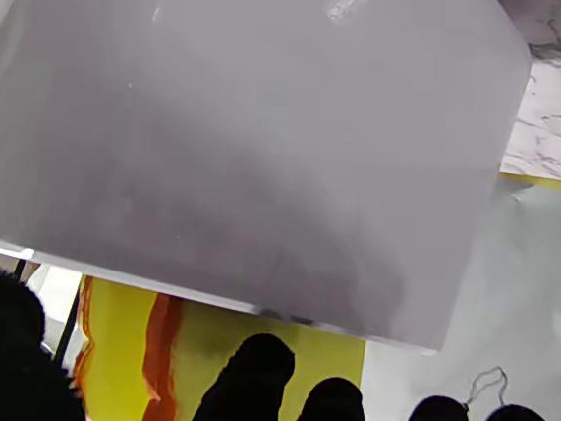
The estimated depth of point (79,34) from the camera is 13 cm.
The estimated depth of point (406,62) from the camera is 18 cm.
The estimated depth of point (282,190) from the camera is 16 cm.
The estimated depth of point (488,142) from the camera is 23 cm.
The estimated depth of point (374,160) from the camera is 18 cm.
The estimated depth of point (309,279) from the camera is 18 cm.
